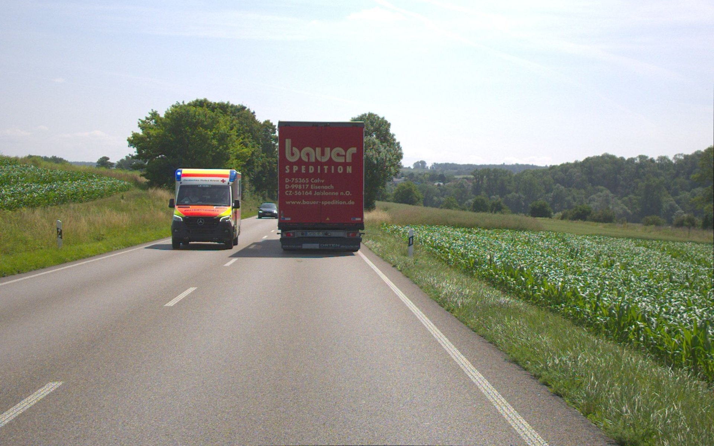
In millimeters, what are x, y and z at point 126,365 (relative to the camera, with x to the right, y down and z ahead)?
(-2131, 1360, 11895)

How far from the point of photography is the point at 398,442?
8198mm

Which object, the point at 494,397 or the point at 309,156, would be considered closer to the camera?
the point at 494,397

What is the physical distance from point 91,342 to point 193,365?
7.74 feet

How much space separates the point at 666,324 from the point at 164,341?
303 inches

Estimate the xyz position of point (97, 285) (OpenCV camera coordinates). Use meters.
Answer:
(-4.60, 1.20, 22.80)

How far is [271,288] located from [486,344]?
9.08 m

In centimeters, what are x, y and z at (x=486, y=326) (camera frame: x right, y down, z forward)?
(157, 129, 1523)

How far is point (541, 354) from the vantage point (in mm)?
11764

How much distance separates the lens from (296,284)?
2368cm

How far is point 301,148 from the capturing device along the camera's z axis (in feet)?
121

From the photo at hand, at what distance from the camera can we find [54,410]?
924 centimetres

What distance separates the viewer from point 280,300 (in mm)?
19600

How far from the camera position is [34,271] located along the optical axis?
1049 inches

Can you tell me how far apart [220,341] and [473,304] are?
482 cm

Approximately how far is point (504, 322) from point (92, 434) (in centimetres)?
741

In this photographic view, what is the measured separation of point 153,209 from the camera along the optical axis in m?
70.6

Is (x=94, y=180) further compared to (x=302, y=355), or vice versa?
(x=94, y=180)

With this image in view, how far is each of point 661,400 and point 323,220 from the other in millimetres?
28083

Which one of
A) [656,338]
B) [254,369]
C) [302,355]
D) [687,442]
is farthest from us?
[656,338]

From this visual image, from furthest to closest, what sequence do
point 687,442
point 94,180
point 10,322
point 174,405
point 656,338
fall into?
point 94,180 > point 656,338 > point 10,322 > point 174,405 > point 687,442

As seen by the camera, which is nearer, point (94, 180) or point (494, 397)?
point (494, 397)

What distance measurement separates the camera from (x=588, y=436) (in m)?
8.44
